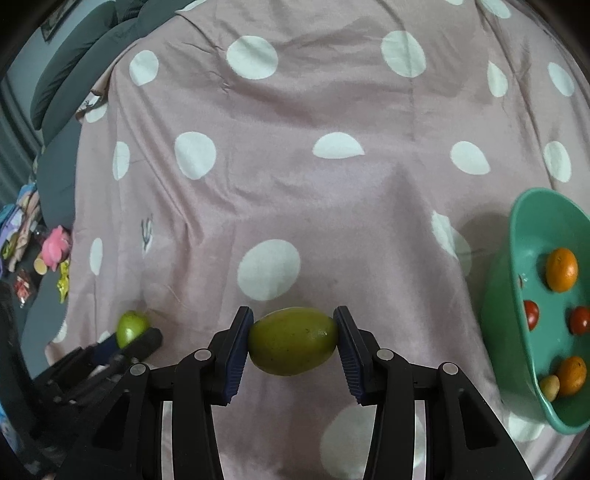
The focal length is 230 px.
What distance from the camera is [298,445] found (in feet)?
0.36

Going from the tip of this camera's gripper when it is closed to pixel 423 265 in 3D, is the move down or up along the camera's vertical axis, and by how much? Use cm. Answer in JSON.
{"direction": "up", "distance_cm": 2.6}

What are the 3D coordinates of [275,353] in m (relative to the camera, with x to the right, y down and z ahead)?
(-0.008, 0.044, 0.093)

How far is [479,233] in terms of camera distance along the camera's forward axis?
0.18 meters

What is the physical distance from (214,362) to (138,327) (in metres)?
0.12

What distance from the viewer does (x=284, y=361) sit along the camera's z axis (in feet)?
0.30

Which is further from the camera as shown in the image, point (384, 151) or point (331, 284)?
point (384, 151)

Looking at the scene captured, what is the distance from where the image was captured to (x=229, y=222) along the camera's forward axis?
27.8cm

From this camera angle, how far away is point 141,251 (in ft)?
0.90

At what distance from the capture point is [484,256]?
164 millimetres

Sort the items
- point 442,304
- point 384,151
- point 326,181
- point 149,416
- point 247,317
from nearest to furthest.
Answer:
point 149,416
point 247,317
point 442,304
point 326,181
point 384,151

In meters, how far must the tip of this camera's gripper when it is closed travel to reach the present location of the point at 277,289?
0.09

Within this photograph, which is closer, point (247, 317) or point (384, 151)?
point (247, 317)

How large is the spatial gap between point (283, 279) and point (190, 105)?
0.889ft

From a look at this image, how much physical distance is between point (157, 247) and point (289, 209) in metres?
0.16

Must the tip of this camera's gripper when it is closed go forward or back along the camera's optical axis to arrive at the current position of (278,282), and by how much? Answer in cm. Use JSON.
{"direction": "forward", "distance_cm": 8.8}

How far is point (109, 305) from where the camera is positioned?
0.26m

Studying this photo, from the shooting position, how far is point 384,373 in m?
0.07

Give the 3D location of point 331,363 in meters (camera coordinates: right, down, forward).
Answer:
(0.028, 0.085, 0.158)

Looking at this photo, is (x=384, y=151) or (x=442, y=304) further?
(x=384, y=151)

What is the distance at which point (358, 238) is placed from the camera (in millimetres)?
217

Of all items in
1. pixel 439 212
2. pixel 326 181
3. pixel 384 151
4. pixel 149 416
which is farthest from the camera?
pixel 384 151

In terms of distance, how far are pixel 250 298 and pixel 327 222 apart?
0.11m

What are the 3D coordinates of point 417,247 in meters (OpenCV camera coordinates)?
(0.105, -0.005, 0.174)

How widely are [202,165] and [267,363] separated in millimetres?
261

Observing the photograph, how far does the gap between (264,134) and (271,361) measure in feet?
0.91

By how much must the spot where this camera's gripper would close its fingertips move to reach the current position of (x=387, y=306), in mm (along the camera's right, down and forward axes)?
(75, 7, 42)
